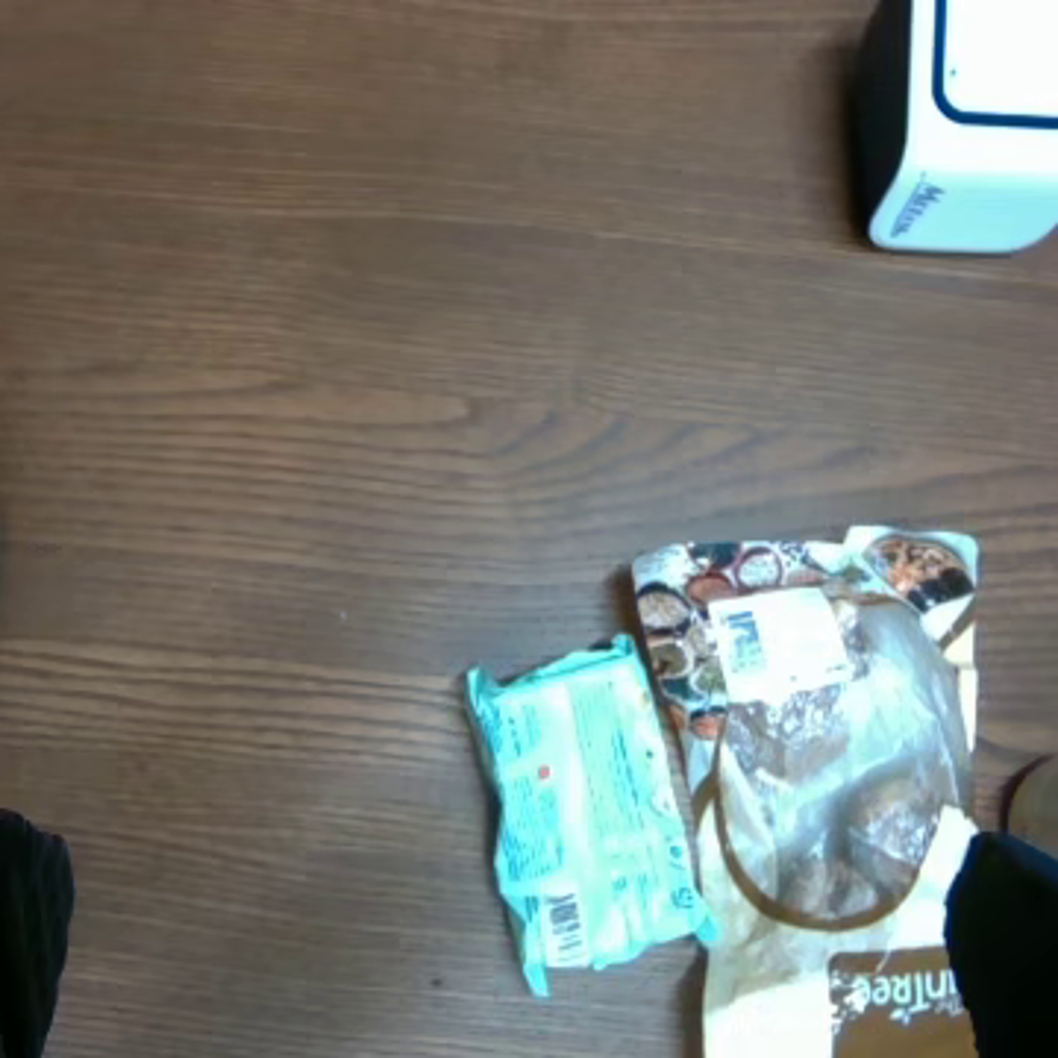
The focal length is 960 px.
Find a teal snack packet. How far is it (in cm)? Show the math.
Pixel: (595, 877)
Edge pixels: (545, 668), (617, 962)
Size in the image = √((617 - 545)² + (962 - 668)²) = 303 px
Actual size ≈ 11.3 cm
Distance from the camera = focal length × actual size / size in the image = 960 × 11.3 / 303 = 35.8 cm
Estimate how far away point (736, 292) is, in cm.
44.9
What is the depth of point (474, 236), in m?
0.446
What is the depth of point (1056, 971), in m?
0.079
